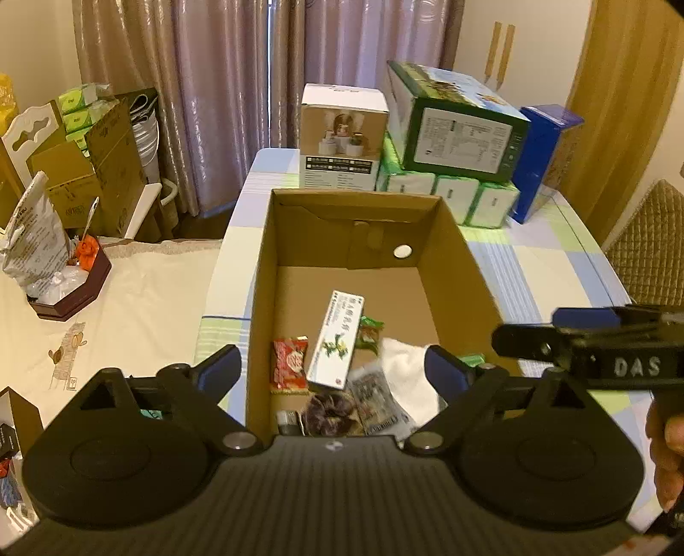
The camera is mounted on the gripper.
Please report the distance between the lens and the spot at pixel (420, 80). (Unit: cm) 45.6
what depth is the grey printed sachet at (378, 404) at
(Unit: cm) 29.0
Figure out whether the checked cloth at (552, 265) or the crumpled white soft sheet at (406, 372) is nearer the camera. crumpled white soft sheet
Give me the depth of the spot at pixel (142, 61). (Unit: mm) 1063
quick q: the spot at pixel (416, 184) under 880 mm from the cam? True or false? true
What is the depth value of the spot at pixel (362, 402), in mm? 300
